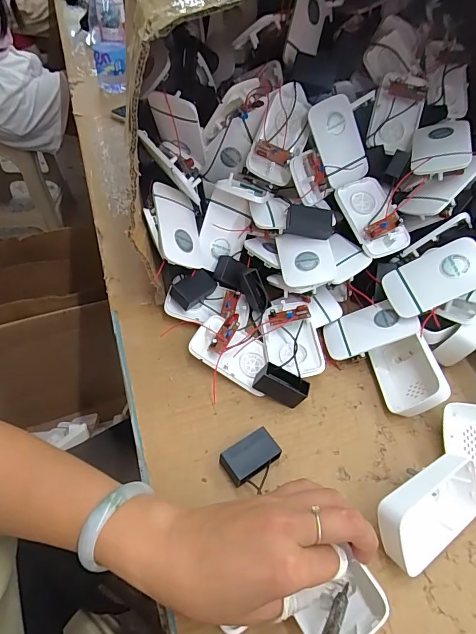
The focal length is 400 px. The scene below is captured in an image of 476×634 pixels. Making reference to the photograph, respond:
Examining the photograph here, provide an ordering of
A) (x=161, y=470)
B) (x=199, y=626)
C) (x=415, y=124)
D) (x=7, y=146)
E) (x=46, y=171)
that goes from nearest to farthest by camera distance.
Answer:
(x=199, y=626) < (x=161, y=470) < (x=415, y=124) < (x=7, y=146) < (x=46, y=171)

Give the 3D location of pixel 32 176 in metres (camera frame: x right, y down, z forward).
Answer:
(-0.818, -0.560, 1.575)

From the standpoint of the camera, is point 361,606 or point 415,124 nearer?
point 361,606

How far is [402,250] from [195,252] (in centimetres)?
23.6

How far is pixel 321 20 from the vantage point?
0.49 m

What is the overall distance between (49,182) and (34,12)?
88.1 centimetres

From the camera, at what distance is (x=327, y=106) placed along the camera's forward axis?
45.0cm

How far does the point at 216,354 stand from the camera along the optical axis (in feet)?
1.33

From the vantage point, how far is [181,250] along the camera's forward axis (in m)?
0.42

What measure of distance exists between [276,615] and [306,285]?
290 millimetres

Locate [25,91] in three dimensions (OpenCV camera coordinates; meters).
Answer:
(-0.674, -0.716, 1.254)

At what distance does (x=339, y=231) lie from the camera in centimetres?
47.8

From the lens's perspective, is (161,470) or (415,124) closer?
(161,470)

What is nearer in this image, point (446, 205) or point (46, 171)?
point (446, 205)

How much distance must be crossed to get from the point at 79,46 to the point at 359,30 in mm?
915

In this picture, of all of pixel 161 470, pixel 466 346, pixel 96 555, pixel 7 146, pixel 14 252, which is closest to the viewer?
pixel 96 555

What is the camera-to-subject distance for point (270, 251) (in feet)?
1.53

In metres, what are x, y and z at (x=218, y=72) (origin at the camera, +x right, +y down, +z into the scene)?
(-0.024, -0.314, 0.508)

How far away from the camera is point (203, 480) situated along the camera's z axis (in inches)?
13.56

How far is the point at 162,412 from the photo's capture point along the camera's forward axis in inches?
15.13

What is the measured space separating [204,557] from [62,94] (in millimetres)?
1519

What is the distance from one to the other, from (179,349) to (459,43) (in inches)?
21.01

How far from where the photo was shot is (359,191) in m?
0.47
